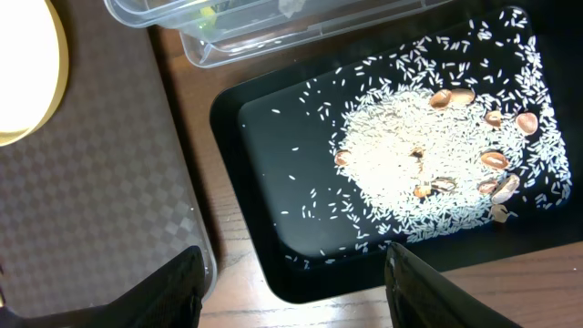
I need to move sideways to line up with the rice-strewn black tray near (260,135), and the move is 2.7 centimeters left.
In this image, the depth of the rice-strewn black tray is roughly 27.0 centimeters.
